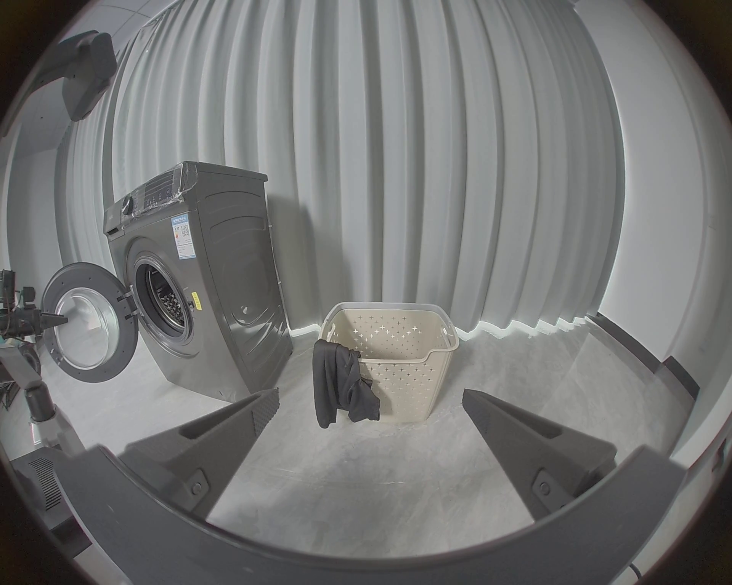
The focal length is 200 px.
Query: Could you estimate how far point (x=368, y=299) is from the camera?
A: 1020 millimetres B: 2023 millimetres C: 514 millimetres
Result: A
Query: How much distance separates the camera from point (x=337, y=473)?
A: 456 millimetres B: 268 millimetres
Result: A
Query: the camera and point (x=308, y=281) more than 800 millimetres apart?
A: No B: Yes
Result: B
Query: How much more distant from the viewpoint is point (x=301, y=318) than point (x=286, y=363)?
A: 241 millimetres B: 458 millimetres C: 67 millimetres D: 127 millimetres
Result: A
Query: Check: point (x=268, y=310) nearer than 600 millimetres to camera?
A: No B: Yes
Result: A
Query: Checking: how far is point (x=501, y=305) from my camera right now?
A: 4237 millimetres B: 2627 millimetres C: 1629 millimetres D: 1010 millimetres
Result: D
